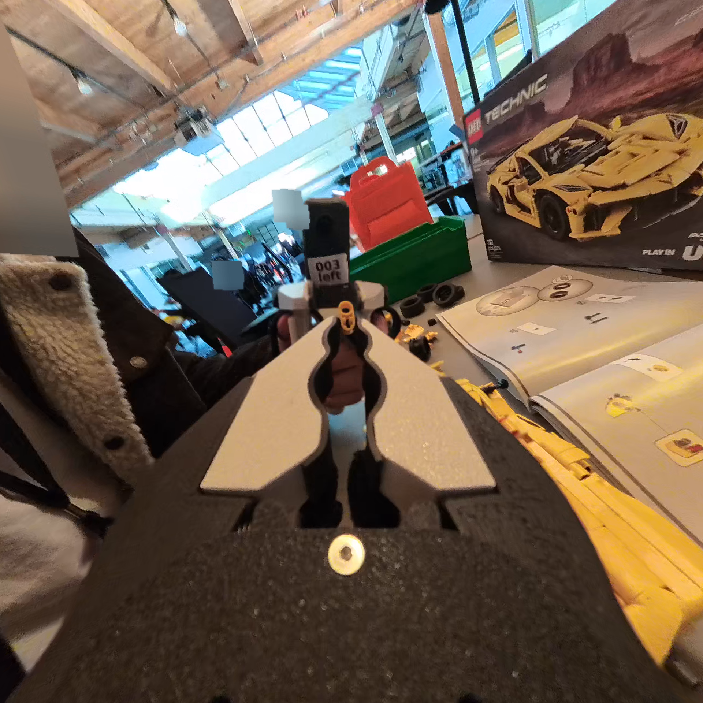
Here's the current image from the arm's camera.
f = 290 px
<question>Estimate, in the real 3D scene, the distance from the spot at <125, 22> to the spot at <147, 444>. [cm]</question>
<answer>Around 483 cm.</answer>
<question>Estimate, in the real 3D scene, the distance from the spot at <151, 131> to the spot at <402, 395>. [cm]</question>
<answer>Around 609 cm.</answer>
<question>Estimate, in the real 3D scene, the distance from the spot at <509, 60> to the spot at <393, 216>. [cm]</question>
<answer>Around 632 cm.</answer>
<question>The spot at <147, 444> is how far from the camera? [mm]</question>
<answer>Around 319 mm.</answer>
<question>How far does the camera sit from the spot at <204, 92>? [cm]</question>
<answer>About 425 cm from the camera.</answer>
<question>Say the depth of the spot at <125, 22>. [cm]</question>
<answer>300 cm from the camera.</answer>
